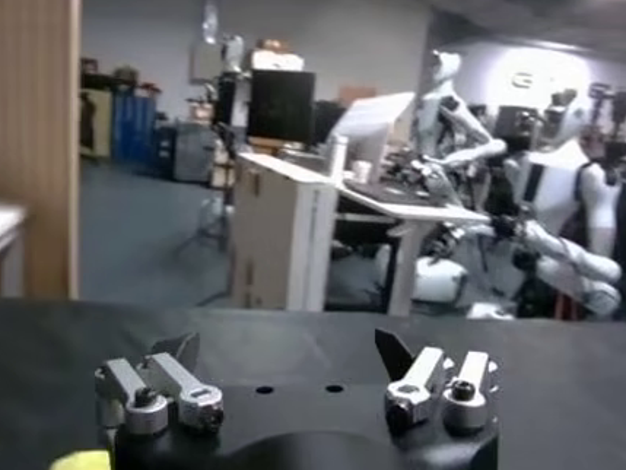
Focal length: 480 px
> Distance of point (38, 307) from the lens? Roughly is fine.
0.5 m
> Judging from the image, how far is point (205, 432) from point (619, 114)? Roughly is fine.
2.9 m
> Tell me the distance from the viewpoint to point (280, 6). Roughly is fine.
6.7 m
> From the camera's point of view, is point (619, 114) or point (423, 57) farther away?
point (423, 57)
> I wonder if point (156, 95) is further away from the camera than point (283, 136). Reply YES or NO.
YES
> In this photo, does point (205, 432) lie less than 0.11 m from the point the shot was taken from? Reply YES or NO.
NO
